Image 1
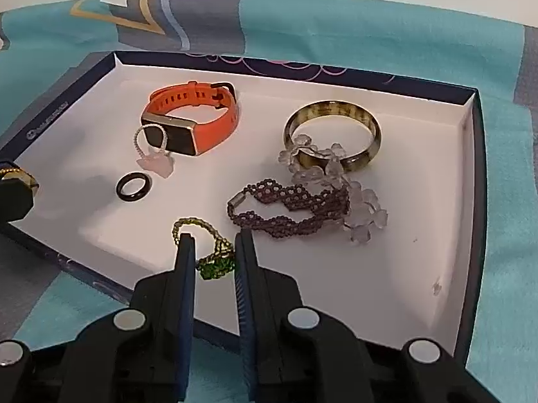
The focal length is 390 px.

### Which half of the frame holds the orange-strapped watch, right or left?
left

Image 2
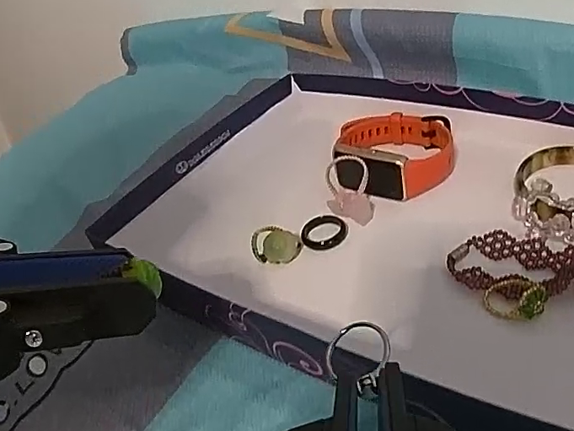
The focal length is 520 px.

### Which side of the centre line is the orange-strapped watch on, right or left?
right

